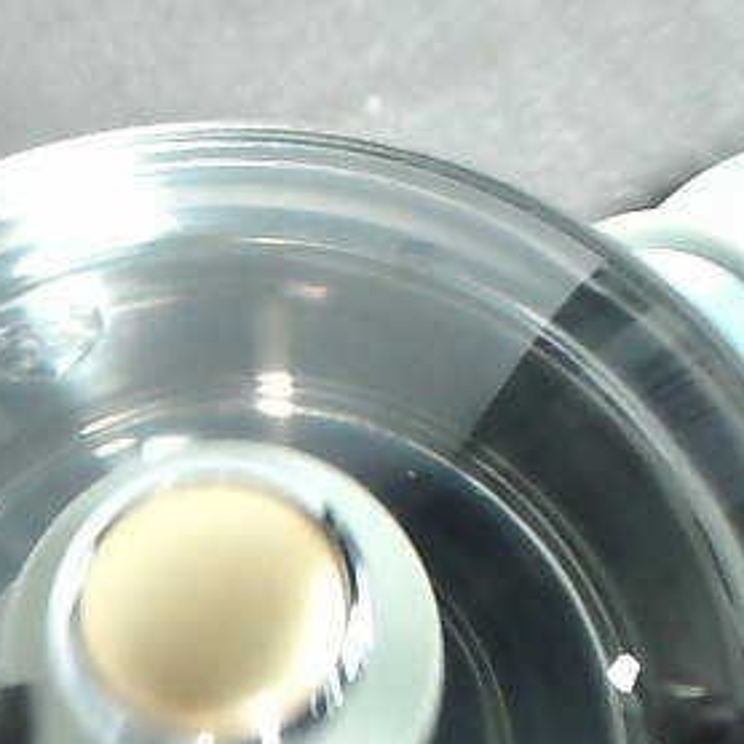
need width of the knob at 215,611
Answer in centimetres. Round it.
The knob at 215,611: about 4 cm.
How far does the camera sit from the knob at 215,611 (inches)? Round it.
The depth is 7 in.
